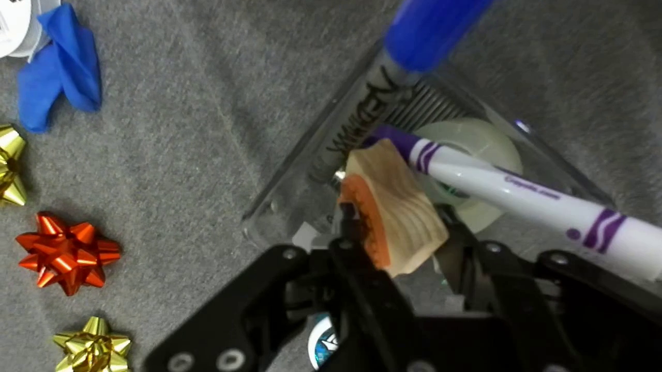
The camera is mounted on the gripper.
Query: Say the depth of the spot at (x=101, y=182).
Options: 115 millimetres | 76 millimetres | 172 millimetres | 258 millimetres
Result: 258 millimetres
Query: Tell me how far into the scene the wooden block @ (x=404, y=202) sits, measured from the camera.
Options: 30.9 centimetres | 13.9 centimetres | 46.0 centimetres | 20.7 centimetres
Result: 13.9 centimetres
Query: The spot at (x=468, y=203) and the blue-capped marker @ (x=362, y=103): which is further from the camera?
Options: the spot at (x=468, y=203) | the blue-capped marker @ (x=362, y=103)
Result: the spot at (x=468, y=203)
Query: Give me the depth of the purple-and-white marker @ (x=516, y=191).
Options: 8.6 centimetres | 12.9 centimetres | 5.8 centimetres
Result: 12.9 centimetres
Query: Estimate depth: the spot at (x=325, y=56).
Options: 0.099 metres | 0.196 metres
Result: 0.196 metres
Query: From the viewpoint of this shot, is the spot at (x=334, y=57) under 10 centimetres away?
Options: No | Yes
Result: No
